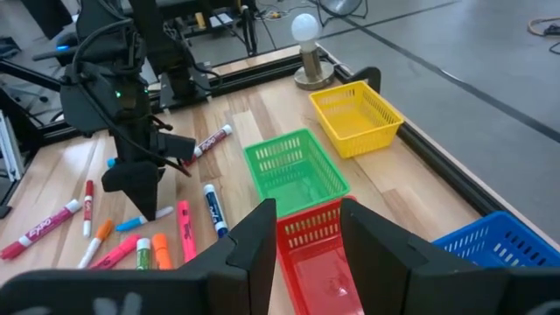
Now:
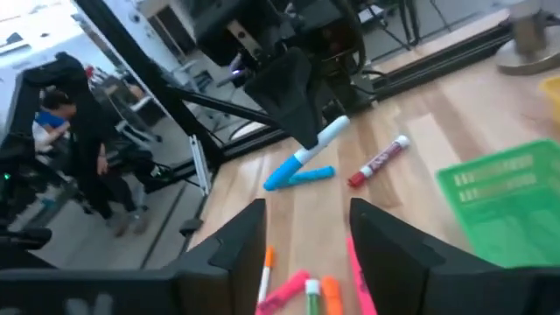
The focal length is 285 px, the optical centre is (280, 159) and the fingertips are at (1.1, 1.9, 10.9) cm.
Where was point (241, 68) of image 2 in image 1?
[70, 44]
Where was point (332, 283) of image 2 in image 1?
[162, 238]
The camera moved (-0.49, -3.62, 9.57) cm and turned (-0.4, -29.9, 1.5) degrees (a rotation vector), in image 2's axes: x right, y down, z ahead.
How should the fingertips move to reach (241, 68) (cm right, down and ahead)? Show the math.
Match in image 1: (70, 44)
Lens distortion: small
Corrected for the turn = (70, 44) rotated by (0.4, 29.9, -1.5) degrees = (245, 67)
Parallax in x = 245 − 241 = 4 px, too small to triangulate
Depth ≈ 25.1 cm
Right of the camera = (x − centre x) × depth / focal length = (241 − 280) × 25.1 / 285 = -3.4 cm
Down from the camera = (y − centre y) × depth / focal length = (68 − 159) × 25.1 / 285 = -8.0 cm
From the fingertips = (right, down, depth) − fingertips = (-3.4, -8.0, 25.1) − (1.1, 1.9, 10.9) = (-4.5, -9.9, 14.2) cm
Between the fingers? no
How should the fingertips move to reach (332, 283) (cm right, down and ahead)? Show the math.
Match in image 1: (162, 238)
Lens distortion: small
Corrected for the turn = (162, 238) rotated by (0.4, 29.9, -1.5) degrees = (319, 232)
Parallax in y = 232 − 283 = -51 px
Pixels from centre = 232 − 159 = 73 px
Depth = (focal length × move down − pixels from centre × move ahead) / parallax = (285 × (-3.62) − 73 × 9.57) / (-51) = (-1031.7 − 698.61) / (-51) = -1730.31 / (-51) = 33.9 cm
Right of the camera ≈ 6.2 cm
Down from the camera ≈ 14.9 cm
From the fingertips = (right, down, depth) − fingertips = (6.2, 14.9, 33.9) − (1.1, 1.9, 10.9) = (5.1, 13.0, 23.0) cm
Between the fingers? no
